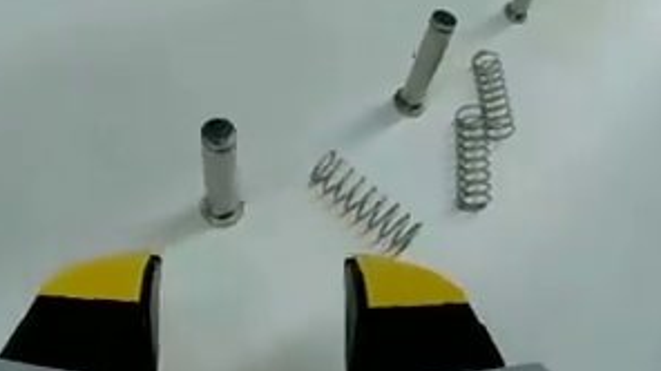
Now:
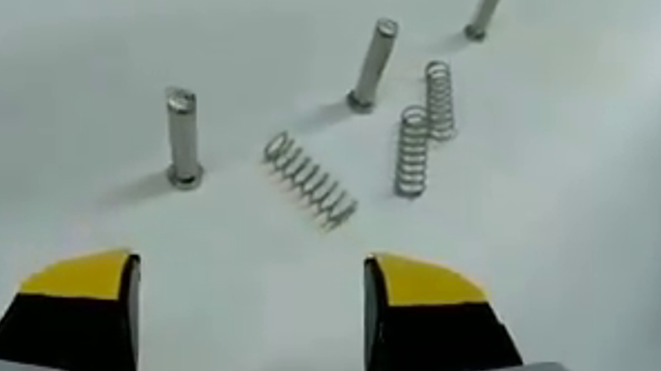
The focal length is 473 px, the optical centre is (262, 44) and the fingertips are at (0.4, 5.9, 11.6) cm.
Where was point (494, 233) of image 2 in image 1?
[563, 241]
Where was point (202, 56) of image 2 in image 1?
[224, 64]
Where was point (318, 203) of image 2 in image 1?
[376, 228]
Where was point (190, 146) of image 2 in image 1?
[229, 181]
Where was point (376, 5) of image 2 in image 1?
out of view
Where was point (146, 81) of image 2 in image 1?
[164, 98]
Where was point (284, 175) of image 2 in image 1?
[336, 199]
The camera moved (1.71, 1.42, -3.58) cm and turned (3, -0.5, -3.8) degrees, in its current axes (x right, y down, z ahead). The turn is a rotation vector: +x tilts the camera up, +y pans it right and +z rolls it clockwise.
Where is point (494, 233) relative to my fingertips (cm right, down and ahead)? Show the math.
Match in image 1: (563, 241)
Lens distortion: too large to triangulate
Estimated depth ≈ 20.4 cm
Right of the camera ≈ 11.7 cm
Down from the camera ≈ 9.5 cm
Offset = (right, down, depth) - fingertips = (11.7, 9.5, 20.4) - (0.4, 5.9, 11.6) = (11.3, 3.6, 8.8) cm
Would closing now pinch that exact spot? no
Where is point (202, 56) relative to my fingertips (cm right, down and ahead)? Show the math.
Match in image 1: (224, 64)
Lens distortion: small
Without the rotation = (224, 64) rotated by (-3, 0.5, 3.8) degrees = (226, 86)
Disparity in y = 86 - 56 = 30 px
Pixels from centre = 86 - 44 = 42 px
Depth = (focal length * move down - pixels from centre * move ahead) / disparity = (473 * 1.42 - 42 * (-3.58)) / 30 = (671.66 - (-150.36)) / 30 = 822.02 / 30 = 27.4 cm
Right of the camera = (x - centre x) * depth / focal length = (202 - 262) * 27.4 / 473 = -3.5 cm
Down from the camera = (y - centre y) * depth / focal length = (56 - 44) * 27.4 / 473 = 0.7 cm
Offset = (right, down, depth) - fingertips = (-3.5, 0.7, 27.4) - (0.4, 5.9, 11.6) = (-3.9, -5.2, 15.8) cm
Would closing now pinch that exact spot? no
